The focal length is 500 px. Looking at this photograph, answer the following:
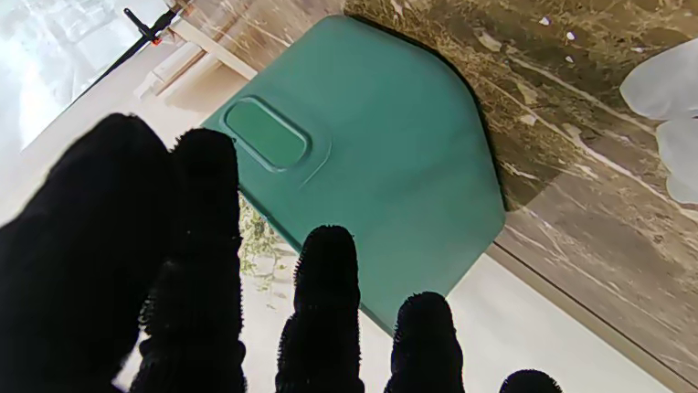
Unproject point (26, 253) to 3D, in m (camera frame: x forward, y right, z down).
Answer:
(0.060, -0.042, 0.007)

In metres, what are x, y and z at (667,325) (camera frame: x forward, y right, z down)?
(0.397, 0.231, 0.096)

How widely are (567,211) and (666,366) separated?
216 mm

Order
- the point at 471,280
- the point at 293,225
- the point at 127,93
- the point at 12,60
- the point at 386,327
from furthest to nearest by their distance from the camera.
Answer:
the point at 12,60 → the point at 127,93 → the point at 471,280 → the point at 386,327 → the point at 293,225

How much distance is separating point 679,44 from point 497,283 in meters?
0.471

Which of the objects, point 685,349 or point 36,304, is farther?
point 685,349

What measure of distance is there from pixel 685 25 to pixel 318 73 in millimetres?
197

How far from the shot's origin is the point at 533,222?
0.426 metres

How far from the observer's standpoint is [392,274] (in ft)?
1.146

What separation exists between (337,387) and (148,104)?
104.9 centimetres

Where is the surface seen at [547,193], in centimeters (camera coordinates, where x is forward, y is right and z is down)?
(36.2, 13.3, -0.2)

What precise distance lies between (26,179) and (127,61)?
374mm

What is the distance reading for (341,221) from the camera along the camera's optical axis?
0.290m

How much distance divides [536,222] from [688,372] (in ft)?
0.578

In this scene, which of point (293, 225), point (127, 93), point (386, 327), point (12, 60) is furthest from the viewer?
point (12, 60)

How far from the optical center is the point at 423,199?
1.079 ft

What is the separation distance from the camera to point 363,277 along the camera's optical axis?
0.322 m

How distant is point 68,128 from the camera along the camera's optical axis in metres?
1.049

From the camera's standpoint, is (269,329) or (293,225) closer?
(293,225)

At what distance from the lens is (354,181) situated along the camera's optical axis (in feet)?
0.955

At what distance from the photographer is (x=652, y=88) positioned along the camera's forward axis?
211mm

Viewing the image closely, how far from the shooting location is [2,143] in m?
1.800

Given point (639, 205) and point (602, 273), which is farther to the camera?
point (602, 273)
